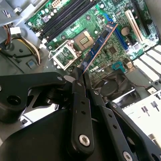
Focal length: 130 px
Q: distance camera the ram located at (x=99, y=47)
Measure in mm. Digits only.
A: 149
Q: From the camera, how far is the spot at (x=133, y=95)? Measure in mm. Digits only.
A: 268
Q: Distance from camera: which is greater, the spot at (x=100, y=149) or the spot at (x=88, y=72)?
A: spot at (x=88, y=72)
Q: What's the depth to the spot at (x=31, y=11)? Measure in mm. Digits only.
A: 300
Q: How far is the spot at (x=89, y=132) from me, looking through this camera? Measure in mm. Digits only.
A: 69
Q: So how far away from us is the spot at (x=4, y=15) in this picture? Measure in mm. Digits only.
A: 240
